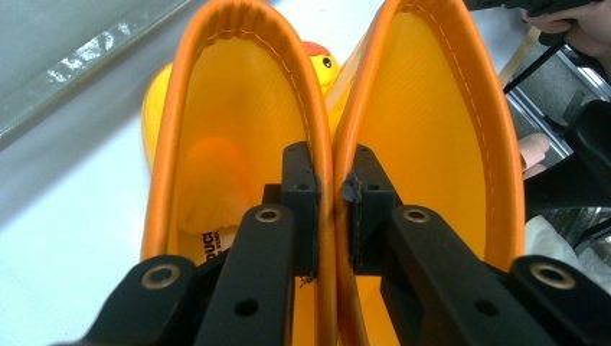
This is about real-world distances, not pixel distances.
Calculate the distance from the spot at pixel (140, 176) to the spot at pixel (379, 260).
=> Close to 8.4 in.
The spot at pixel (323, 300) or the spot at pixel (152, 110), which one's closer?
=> Should be the spot at pixel (323, 300).
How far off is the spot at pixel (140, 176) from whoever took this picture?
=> The camera is 9.4 in from the spot at pixel (140, 176).
